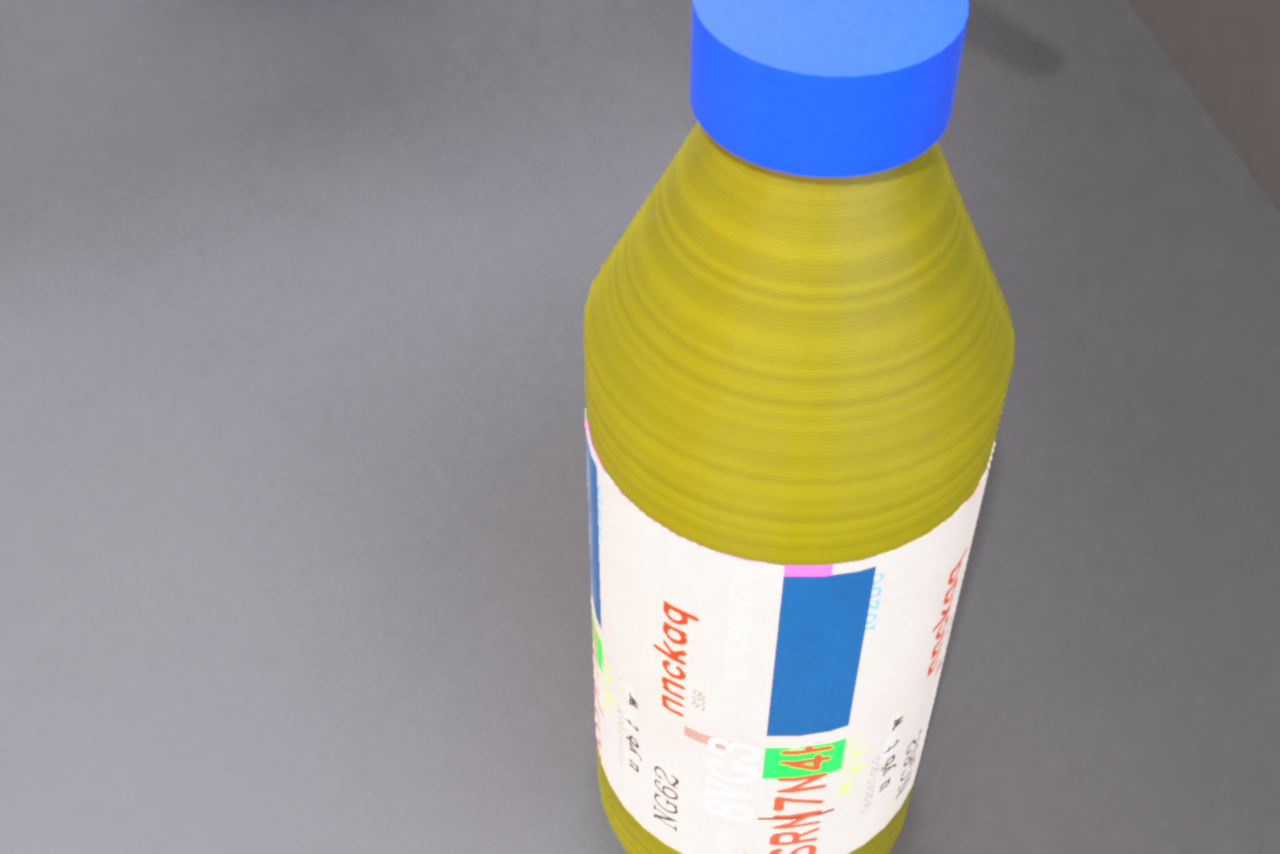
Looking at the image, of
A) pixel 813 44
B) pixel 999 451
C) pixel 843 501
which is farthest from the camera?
pixel 999 451

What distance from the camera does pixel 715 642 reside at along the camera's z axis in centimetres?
22.1

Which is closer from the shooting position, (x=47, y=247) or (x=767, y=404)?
(x=767, y=404)

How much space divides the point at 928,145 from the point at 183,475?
211 mm

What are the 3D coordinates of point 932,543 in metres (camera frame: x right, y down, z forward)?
(0.038, 0.015, 0.212)

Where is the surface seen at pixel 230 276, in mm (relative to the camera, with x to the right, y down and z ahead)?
(-97, -36, 385)

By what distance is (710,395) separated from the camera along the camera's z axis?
0.633 feet

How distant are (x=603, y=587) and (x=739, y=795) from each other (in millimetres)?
40

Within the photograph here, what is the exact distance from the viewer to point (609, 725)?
0.261 m

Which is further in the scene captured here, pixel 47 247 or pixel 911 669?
pixel 47 247

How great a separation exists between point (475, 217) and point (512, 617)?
0.122 meters

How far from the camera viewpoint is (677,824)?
0.261m

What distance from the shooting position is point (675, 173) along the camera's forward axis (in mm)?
195

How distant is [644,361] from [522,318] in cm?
18.0

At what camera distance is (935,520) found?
20.8 cm

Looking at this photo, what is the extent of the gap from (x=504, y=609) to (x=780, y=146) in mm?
163

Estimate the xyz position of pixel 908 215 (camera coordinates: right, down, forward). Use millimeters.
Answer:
(31, -24, 185)

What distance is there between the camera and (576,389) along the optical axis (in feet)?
1.180

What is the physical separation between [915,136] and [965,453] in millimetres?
44

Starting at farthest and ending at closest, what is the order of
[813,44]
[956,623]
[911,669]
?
1. [956,623]
2. [911,669]
3. [813,44]

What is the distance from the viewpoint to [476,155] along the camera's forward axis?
417 mm

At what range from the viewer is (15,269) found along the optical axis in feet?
1.268

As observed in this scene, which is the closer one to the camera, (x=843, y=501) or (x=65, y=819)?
(x=843, y=501)
